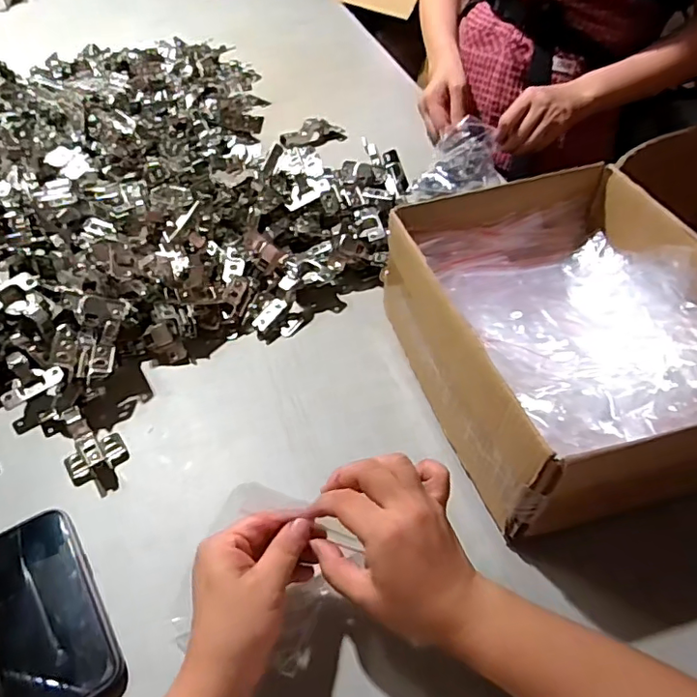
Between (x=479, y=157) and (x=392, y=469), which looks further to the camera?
(x=479, y=157)

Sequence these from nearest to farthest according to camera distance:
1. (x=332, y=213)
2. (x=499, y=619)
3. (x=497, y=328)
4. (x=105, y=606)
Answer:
(x=499, y=619) → (x=105, y=606) → (x=497, y=328) → (x=332, y=213)

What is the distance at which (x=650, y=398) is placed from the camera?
455 mm

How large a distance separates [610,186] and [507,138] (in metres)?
0.266

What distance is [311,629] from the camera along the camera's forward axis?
1.294 feet

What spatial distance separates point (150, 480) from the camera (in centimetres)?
48.7

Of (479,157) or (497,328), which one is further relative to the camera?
(479,157)

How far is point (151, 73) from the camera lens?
1.004 meters

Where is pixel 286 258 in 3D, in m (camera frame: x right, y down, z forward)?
(-0.074, -0.102, 0.648)

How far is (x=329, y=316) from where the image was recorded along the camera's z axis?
63.7 centimetres

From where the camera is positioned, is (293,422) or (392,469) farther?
(293,422)

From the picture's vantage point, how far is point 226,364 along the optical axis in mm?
586

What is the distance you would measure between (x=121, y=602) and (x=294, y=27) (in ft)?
3.967

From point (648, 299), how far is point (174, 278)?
0.484 metres

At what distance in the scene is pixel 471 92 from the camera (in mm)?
942

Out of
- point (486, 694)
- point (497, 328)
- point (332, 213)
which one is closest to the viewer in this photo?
point (486, 694)

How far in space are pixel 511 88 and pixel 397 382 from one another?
23.29 inches

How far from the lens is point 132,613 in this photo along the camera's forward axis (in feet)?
1.347

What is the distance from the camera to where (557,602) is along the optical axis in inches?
16.20

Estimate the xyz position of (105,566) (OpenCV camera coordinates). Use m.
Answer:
(-0.204, 0.184, 0.436)

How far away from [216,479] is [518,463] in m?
0.265

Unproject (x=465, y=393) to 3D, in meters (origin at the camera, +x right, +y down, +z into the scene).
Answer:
(0.098, 0.040, 0.455)

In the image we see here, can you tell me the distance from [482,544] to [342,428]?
168 millimetres
